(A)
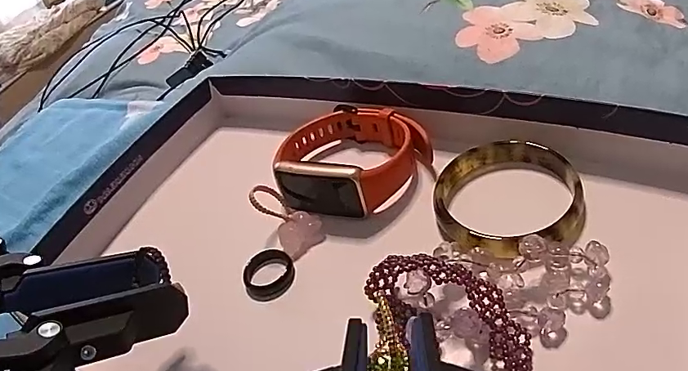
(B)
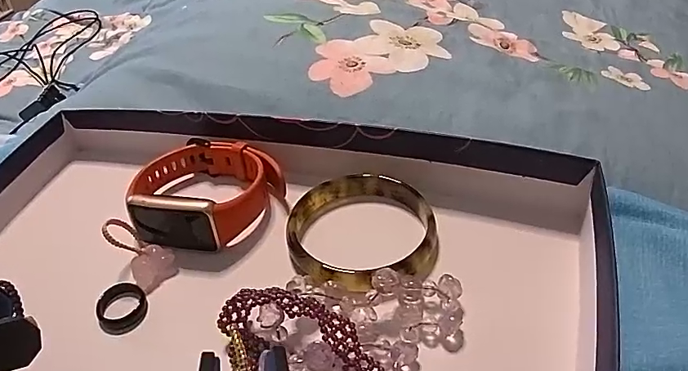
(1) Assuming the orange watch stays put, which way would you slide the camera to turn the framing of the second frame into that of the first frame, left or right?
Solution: left
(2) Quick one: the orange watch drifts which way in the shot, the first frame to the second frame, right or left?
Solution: left
